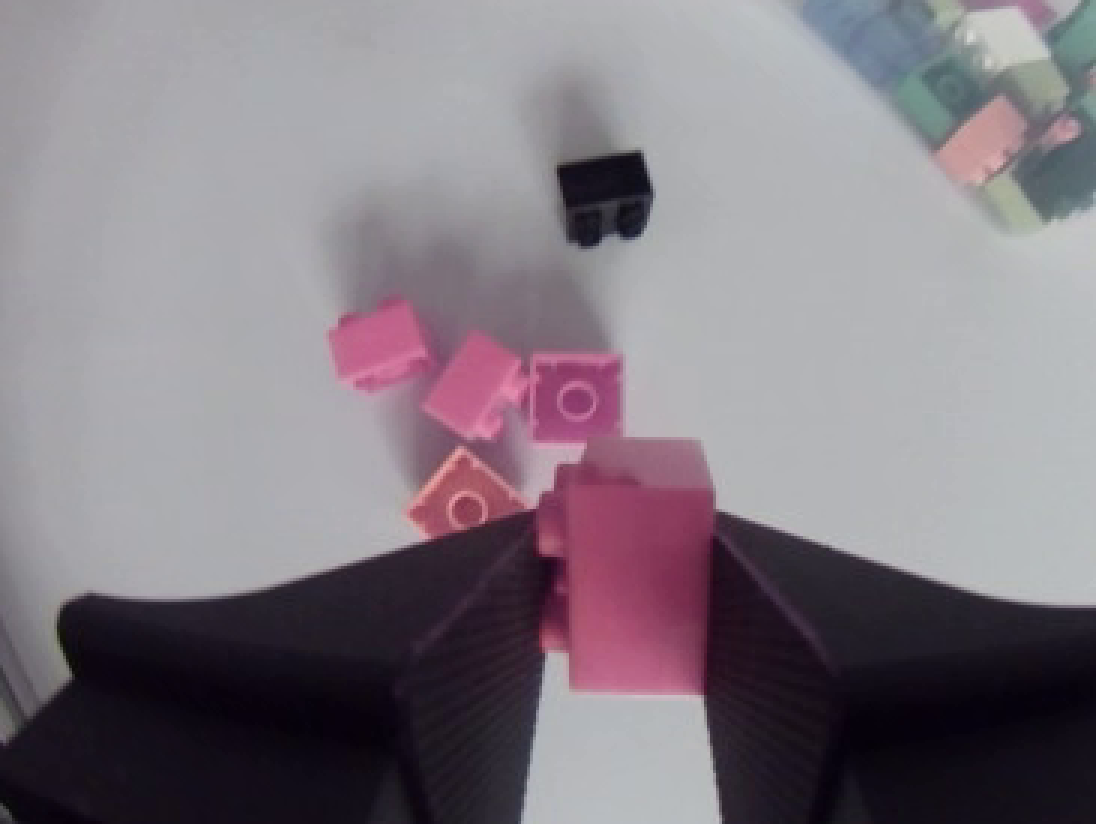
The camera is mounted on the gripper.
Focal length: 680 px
**Question:** Now determine: the red brick seen at column 633, row 573 or the loose red bricks, which is farther from the camera?
**Answer:** The loose red bricks.

**Question:** The black brick seen at column 609, row 196 less wide than 6 centimetres?
**Answer:** Yes.

**Question:** What depth would a depth sensor at the camera report for the black brick seen at column 609, row 196? Round it. Write numbers in words.
**Answer:** Twenty-three centimetres.

**Question:** Compute the norm of the vector from the black brick seen at column 609, row 196 to the loose red bricks seen at column 474, row 385. Round it. Write numbers in words.
**Answer:** Eight centimetres.

